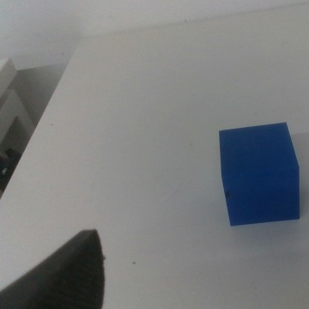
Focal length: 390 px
(1) Not the length, the width: how wide is the blue cube near (259, 174)?
Solution: Approximately 45 mm
(2) Okay, and how long is the blue cube near (259, 174)?
Solution: Approximately 66 mm
